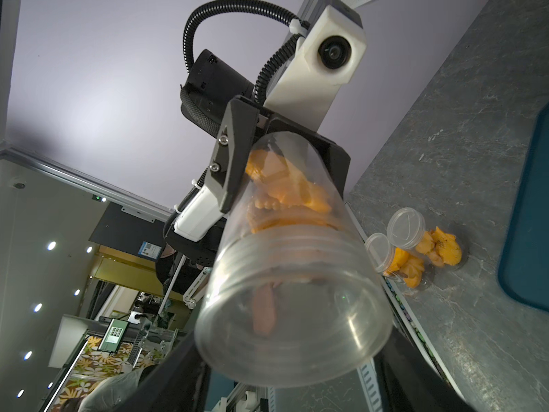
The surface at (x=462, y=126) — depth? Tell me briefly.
18.1 inches.
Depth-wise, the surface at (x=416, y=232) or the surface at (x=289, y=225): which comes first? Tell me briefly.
The surface at (x=289, y=225), by the look of it.
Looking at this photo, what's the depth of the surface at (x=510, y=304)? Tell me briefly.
Maybe 11.7 inches.
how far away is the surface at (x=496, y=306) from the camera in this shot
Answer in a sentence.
The camera is 12.2 inches from the surface at (x=496, y=306).
